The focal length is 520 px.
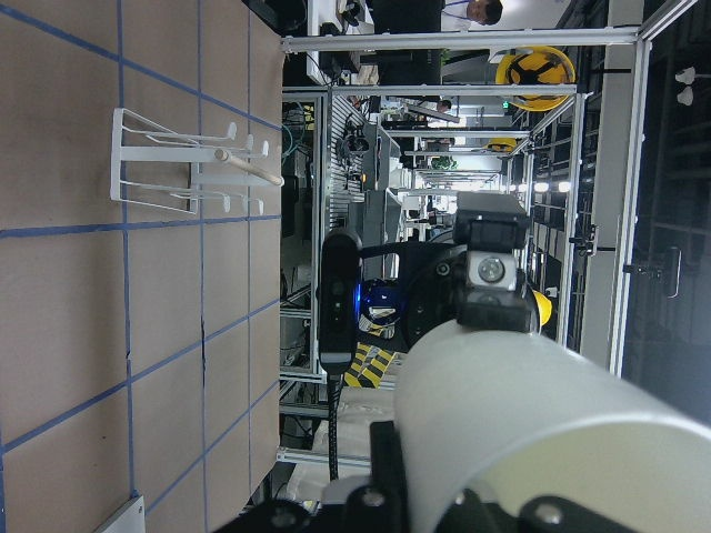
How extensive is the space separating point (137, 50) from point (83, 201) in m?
0.26

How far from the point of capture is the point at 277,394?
1511mm

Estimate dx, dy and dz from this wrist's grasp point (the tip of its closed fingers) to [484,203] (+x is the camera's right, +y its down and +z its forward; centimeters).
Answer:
(3.8, -8.3, 4.4)

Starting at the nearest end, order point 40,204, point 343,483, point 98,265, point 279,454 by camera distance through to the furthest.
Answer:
point 343,483
point 40,204
point 98,265
point 279,454

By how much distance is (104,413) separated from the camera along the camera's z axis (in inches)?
29.38

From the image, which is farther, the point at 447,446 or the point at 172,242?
the point at 172,242

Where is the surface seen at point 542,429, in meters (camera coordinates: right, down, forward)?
(0.036, 0.032, 0.101)

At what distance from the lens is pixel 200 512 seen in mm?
1058

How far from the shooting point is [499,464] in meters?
0.17

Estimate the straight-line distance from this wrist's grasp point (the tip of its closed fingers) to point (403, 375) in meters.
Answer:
0.02

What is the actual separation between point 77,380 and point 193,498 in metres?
0.46

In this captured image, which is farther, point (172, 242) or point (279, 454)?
point (279, 454)

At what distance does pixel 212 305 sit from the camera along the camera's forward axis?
3.513 ft

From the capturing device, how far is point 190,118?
939 millimetres

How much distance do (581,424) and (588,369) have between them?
3.0 centimetres

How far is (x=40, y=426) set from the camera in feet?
2.05

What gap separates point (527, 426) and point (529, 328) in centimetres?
6.2

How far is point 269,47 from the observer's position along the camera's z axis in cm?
131.1

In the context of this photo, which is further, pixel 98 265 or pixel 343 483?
pixel 98 265

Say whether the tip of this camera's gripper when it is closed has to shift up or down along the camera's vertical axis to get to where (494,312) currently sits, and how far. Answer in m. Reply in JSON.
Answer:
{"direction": "up", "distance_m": 0.044}

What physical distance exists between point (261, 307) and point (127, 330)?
0.57 m

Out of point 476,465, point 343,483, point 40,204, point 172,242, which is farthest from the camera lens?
point 172,242

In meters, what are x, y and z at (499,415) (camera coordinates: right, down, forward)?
(0.031, 0.032, 0.112)

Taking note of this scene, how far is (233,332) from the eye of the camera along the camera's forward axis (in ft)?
3.87

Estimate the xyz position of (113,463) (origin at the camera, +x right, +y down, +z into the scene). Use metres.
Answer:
(-0.366, 0.292, 0.769)

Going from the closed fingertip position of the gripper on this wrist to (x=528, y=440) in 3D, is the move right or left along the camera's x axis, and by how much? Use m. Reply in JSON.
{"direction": "right", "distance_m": 0.021}

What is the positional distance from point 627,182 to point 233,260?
101.1 centimetres
